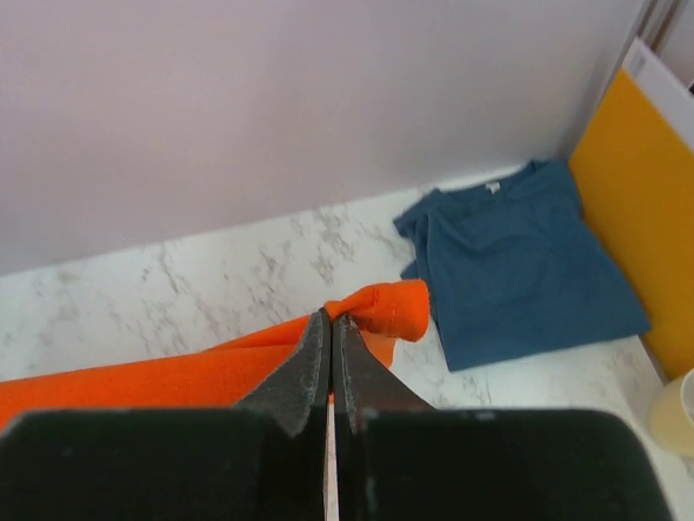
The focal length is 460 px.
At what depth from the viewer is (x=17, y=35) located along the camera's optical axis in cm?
42.4

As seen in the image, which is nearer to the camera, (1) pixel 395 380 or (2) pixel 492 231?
(1) pixel 395 380

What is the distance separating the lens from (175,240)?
0.729 m

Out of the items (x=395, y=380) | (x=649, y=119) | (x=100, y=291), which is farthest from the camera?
(x=100, y=291)

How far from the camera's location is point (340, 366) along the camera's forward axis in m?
0.099

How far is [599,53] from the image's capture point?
557mm

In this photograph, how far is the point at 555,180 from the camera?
0.650 m

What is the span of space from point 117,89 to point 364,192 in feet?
1.189

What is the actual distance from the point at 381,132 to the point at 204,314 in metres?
0.355

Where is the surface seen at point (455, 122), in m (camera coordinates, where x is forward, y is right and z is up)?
(0.618, 0.146, 0.185)

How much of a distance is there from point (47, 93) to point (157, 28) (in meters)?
0.147

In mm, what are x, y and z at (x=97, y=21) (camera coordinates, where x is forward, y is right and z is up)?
(425, -236, 225)

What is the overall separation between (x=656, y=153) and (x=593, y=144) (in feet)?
0.354

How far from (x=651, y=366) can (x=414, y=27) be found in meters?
0.477

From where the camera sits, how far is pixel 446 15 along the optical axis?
48.1 cm

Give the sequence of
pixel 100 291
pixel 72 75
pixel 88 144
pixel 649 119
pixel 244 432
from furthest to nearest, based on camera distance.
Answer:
1. pixel 100 291
2. pixel 88 144
3. pixel 649 119
4. pixel 72 75
5. pixel 244 432

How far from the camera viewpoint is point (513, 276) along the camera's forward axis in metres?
0.605

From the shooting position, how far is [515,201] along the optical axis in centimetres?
65.6

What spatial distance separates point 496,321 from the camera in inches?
22.59

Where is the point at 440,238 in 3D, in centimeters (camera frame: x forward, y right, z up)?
(61.5, 12.4, 3.0)

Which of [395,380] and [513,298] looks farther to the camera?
[513,298]

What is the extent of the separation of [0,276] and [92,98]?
0.430m
